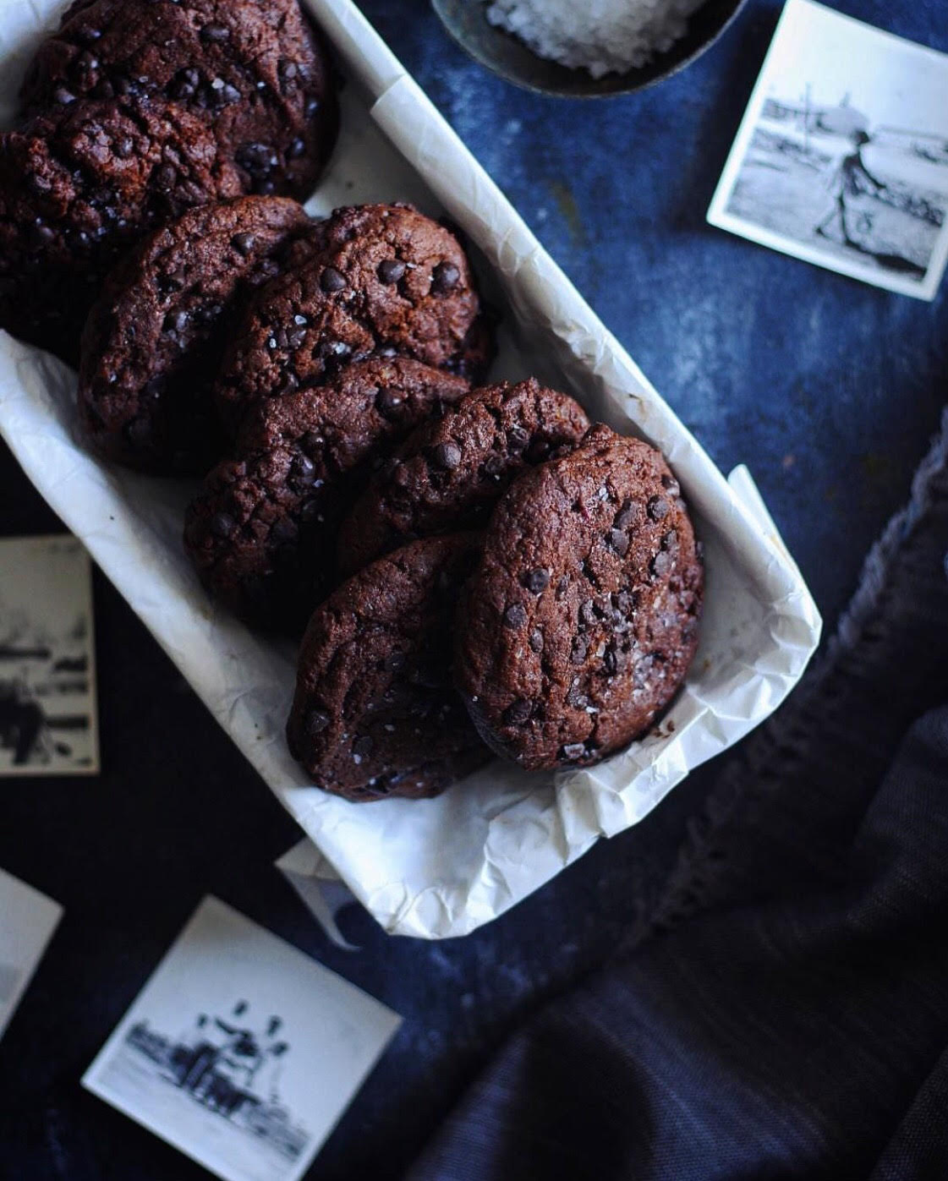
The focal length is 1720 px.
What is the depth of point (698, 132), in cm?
50.8
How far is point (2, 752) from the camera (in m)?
0.519
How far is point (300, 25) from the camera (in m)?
0.448
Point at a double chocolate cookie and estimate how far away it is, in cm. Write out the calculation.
Location: (579, 604)
Endpoints: (532, 768), (629, 440)
Span in pixels = √((629 - 532)² + (768 - 440)²) = 342 px
Physical span ≈ 8.3 cm
Depth = focal length · physical span / span in pixels = 1720 · 8.3 / 342 = 41.7 cm
